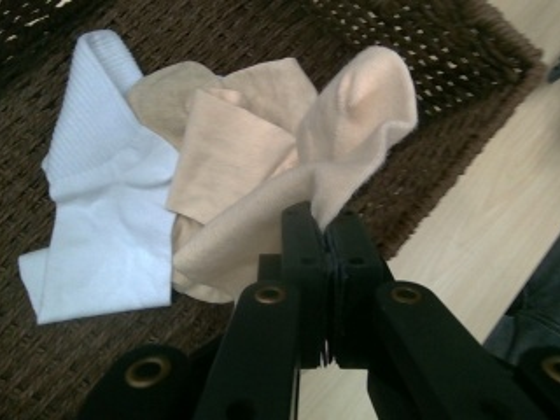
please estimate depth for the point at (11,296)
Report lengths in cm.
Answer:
24.7 cm
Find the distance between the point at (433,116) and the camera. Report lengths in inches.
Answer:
11.4 in
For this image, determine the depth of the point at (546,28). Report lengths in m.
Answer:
0.357 m
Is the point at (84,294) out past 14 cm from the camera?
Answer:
yes
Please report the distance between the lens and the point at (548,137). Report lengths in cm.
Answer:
35.1 cm
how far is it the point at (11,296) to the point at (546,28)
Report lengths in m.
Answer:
0.498 m
